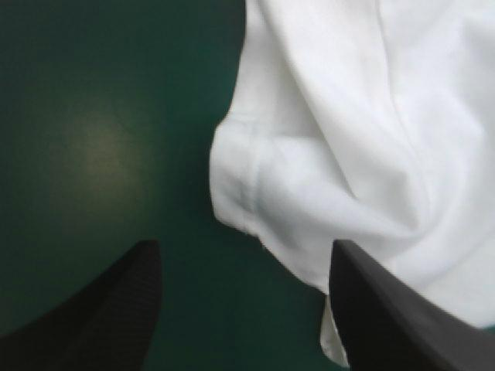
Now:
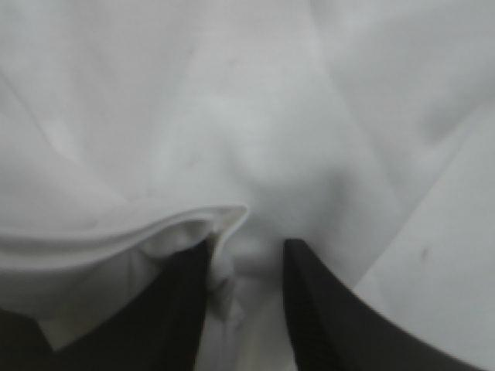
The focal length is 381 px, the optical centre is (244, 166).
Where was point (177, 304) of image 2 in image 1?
on the gripper
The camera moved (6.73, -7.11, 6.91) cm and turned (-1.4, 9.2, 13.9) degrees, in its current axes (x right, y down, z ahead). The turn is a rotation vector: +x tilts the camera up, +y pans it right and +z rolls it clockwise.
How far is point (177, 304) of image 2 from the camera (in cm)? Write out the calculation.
Match in image 1: it moves with the camera, so can't triangulate
Depth: about 8.0 cm
